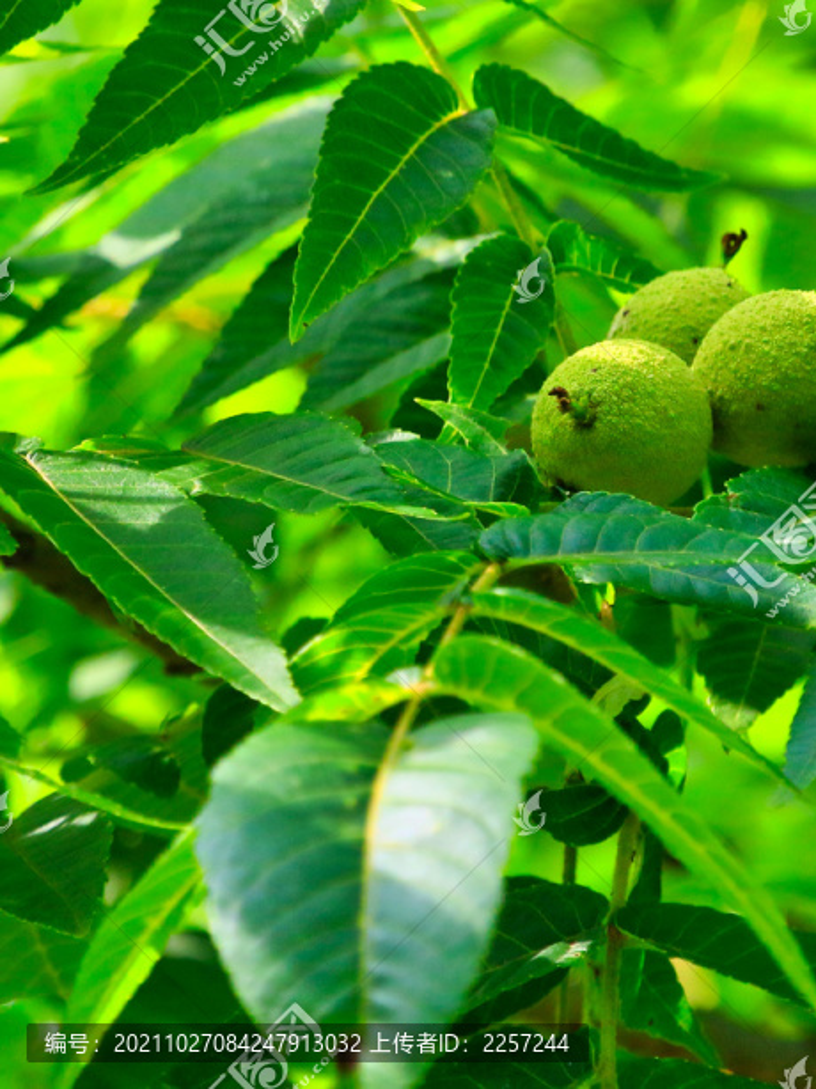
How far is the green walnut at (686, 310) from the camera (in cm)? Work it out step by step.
Opposite edges: (607, 338), (748, 295)
Physical size ≈ 3.7 cm
Apparent size = √((748 - 607)² + (338 - 295)²) = 147 px
Focal length ≈ 8410 px
Depth = focal length · physical size / apparent size = 8410 · 3.7 / 147 = 211.7 cm
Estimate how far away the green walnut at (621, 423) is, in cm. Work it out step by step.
Opposite edges: (530, 421), (712, 421)
Physical size ≈ 4.5 cm
Apparent size = 712 - 530 = 182 px
Depth = focal length · physical size / apparent size = 8410 · 4.5 / 182 = 207.9 cm
